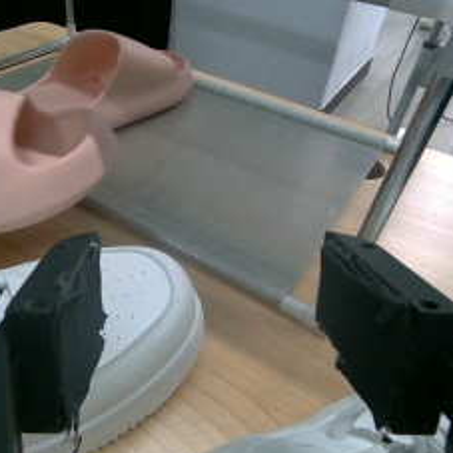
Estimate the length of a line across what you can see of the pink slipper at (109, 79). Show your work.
Physical size ≈ 14.1 cm
Edges: (55, 66), (185, 97)
Apparent size = √((185 − 55)² + (97 − 66)²) = 134 px
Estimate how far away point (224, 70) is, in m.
1.857
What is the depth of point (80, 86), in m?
0.446
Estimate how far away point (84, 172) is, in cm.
27.0
